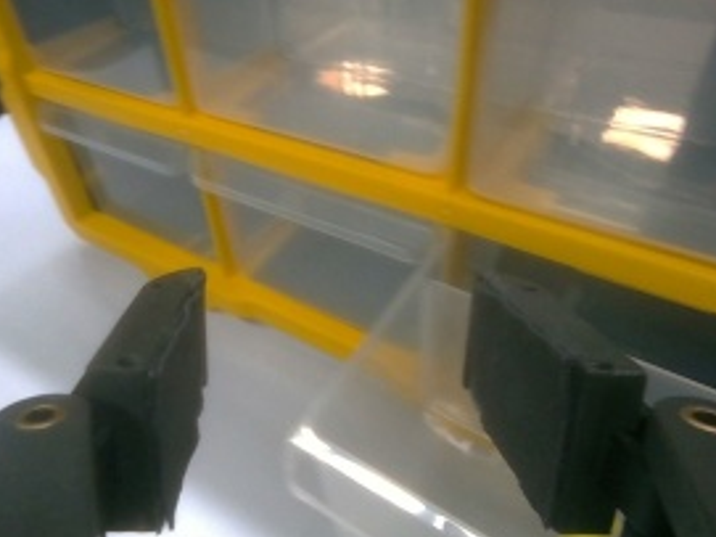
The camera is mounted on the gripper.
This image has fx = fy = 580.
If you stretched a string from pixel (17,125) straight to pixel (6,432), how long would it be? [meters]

around 0.31 m

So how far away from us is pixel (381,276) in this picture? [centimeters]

around 25 cm

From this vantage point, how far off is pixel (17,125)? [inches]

around 12 in

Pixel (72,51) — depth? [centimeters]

around 26 cm

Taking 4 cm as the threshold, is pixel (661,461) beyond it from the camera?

yes

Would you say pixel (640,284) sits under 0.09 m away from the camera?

no

